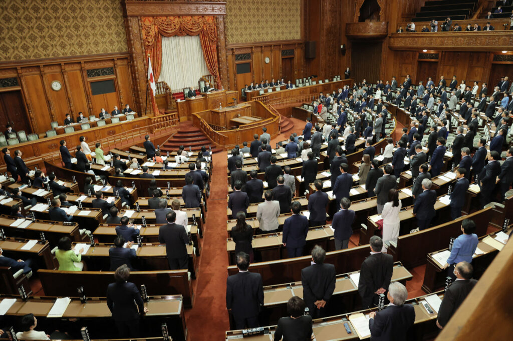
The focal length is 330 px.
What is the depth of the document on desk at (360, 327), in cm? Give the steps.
Edges: (356, 313), (369, 337)
True size: about 31.1 cm
Size in the image = sqrt((369 - 356)^2 + (337 - 313)^2) = 27 px
Depth = focal length * true size / size in the image = 330 * 31.1 / 27 = 380.1 cm
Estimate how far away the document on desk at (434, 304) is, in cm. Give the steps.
Edges: (425, 296), (437, 312)
True size: about 23.9 cm
Size in the image = sqrt((437 - 425)^2 + (312 - 296)^2) = 20 px
Depth = focal length * true size / size in the image = 330 * 23.9 / 20 = 394.3 cm
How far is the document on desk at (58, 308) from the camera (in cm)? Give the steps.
Edges: (47, 317), (70, 299)
True size: about 38.7 cm
Size in the image = sqrt((70 - 47)^2 + (317 - 299)^2) = 29 px
Depth = focal length * true size / size in the image = 330 * 38.7 / 29 = 440.4 cm
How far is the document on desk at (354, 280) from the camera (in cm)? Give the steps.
Edges: (357, 271), (357, 288)
True size: about 23.1 cm
Size in the image = 288 - 271 = 17 px
Depth = focal length * true size / size in the image = 330 * 23.1 / 17 = 448.4 cm
